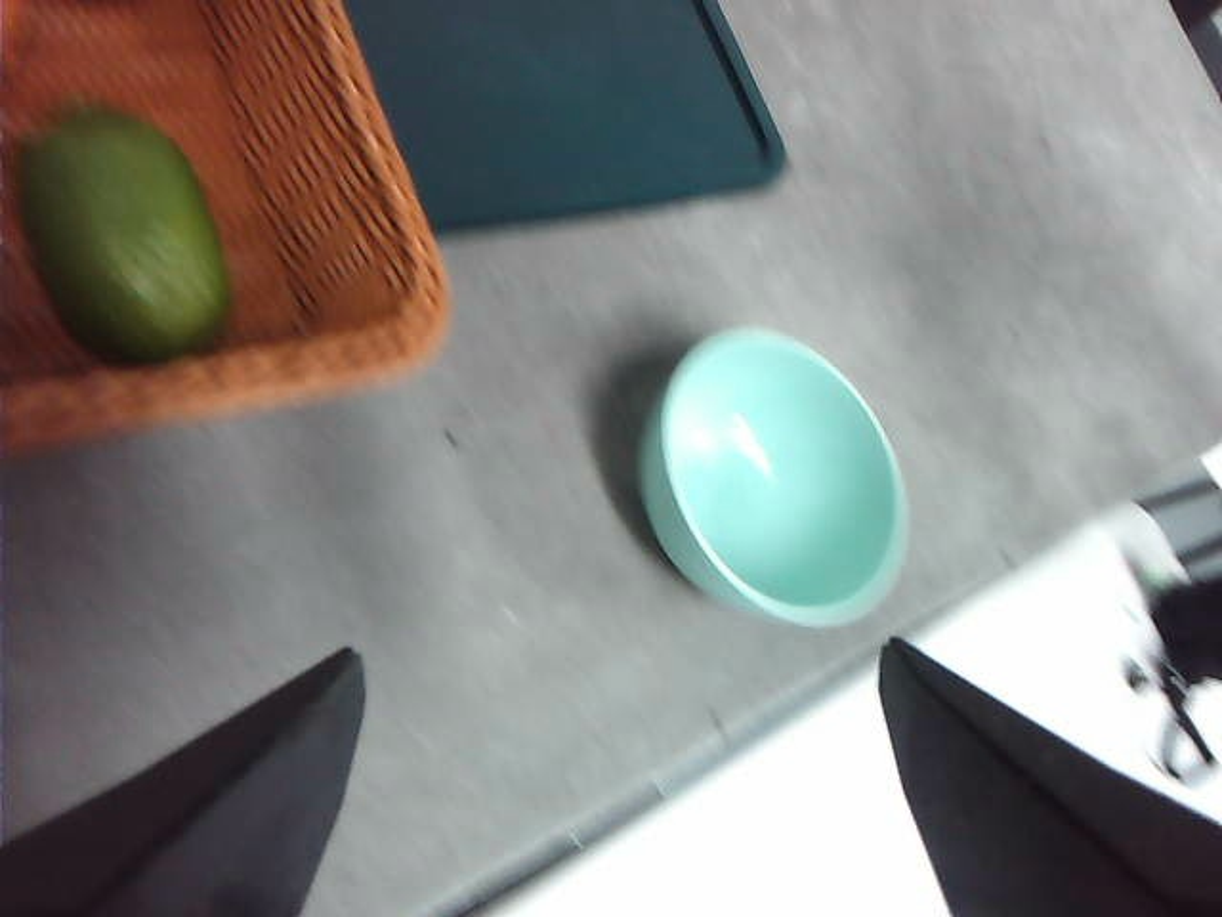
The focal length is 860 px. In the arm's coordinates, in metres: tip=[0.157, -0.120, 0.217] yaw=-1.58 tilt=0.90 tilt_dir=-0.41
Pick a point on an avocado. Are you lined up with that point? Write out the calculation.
Avocado: at (125, 234)
Spot straight below the gripper: (359, 788)
Offset right in the image ≈ -0.096 m
Offset up in the image ≈ 0.138 m
Image right, in the arm's axes = (cos(yaw), sin(yaw)) = (cos(-1.58), sin(-1.58)) = (-0.009, -1.000)
Image up, in the arm's axes = (-sin(yaw), cos(yaw)) = (1.000, -0.009)
Move = offset right * image right + offset up * image up = -0.096 * (-0.009, -1.000) + 0.138 * (1.000, -0.009) = (0.139, 0.095) m
New position = tip + move = (0.157, -0.120) + (0.139, 0.095) = (0.296, -0.025) m
Length of the move = sqrt(0.139^2 + 0.095^2) = 0.168 m
Lined up (within 0.02 m)? 0.168 >= 0.02, so no
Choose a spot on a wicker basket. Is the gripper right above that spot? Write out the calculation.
Wicker basket: at (335, 213)
Spot straight below the gripper: (359, 788)
Offset right in the image ≈ -0.042 m
Offset up in the image ≈ 0.183 m
Image right, in the arm's axes = (cos(yaw), sin(yaw)) = (cos(-1.58), sin(-1.58)) = (-0.009, -1.000)
Image up, in the arm's axes = (-sin(yaw), cos(yaw)) = (1.000, -0.009)
Move = offset right * image right + offset up * image up = -0.042 * (-0.009, -1.000) + 0.183 * (1.000, -0.009) = (0.183, 0.040) m
New position = tip + move = (0.157, -0.120) + (0.183, 0.040) = (0.340, -0.080) m
Length of the move = sqrt(0.183^2 + 0.040^2) = 0.187 m
Lined up (within 0.02 m)? 0.187 >= 0.02, so no
